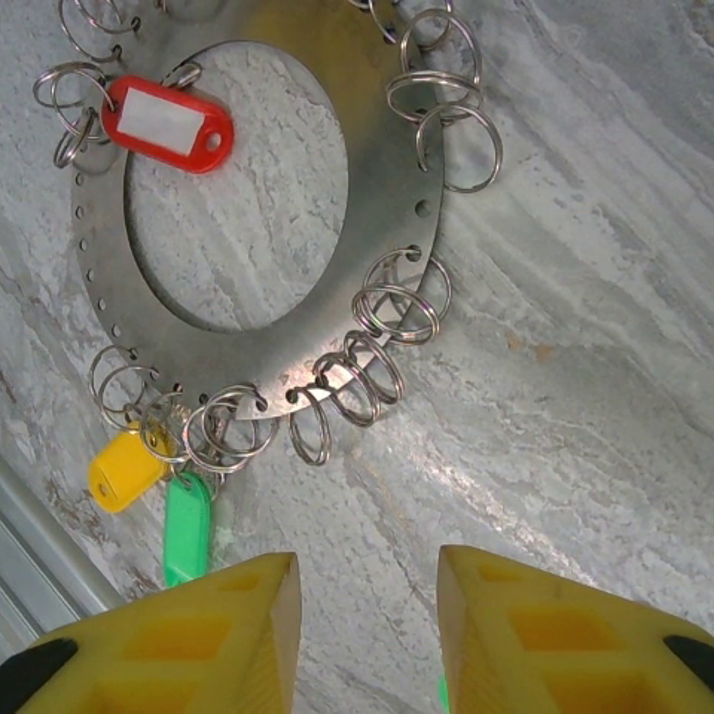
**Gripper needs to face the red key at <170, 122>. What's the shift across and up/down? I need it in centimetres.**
Left: 6.1 cm / up: 6.1 cm.

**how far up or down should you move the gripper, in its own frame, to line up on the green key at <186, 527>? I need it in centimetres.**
Down: 6.4 cm.

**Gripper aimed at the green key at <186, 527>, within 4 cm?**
No.

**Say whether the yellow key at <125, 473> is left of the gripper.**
Yes.

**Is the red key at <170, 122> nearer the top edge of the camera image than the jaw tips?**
Yes.

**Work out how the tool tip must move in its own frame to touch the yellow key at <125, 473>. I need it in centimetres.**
Left: 8.5 cm / down: 5.4 cm / forward: 10.0 cm.

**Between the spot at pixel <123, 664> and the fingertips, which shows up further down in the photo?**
The spot at pixel <123, 664>.

